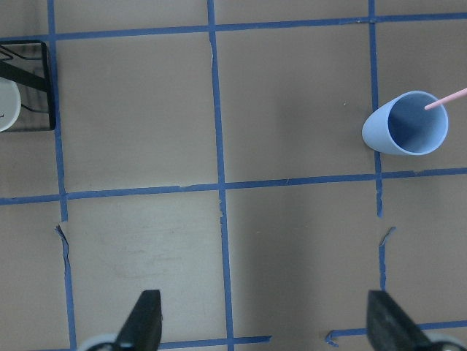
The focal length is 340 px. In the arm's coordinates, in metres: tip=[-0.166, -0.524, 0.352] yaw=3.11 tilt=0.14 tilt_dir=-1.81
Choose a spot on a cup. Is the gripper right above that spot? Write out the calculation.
Cup: pixel (399, 128)
Going straight down, the gripper lands at: (239, 219)
Offset right in the picture ≈ 0.243 m
Offset up in the picture ≈ 0.132 m
Picture right, in the arm's axes = (cos(yaw), sin(yaw)) = (cos(3.11), sin(3.11)) = (-1.000, 0.032)
Picture up, in the arm's axes = (-sin(yaw), cos(yaw)) = (-0.032, -1.000)
Move = offset right * picture right + offset up * picture up = 0.243 * (-1.000, 0.032) + 0.132 * (-0.032, -1.000) = (-0.247, -0.124) m
Target = tip + move = (-0.166, -0.524) + (-0.247, -0.124) = (-0.413, -0.648) m
Distance to move = sqrt((-0.247)^2 + (-0.124)^2) = 0.276 m
Lined up (within 0.02 m)? 0.276 >= 0.02, so no
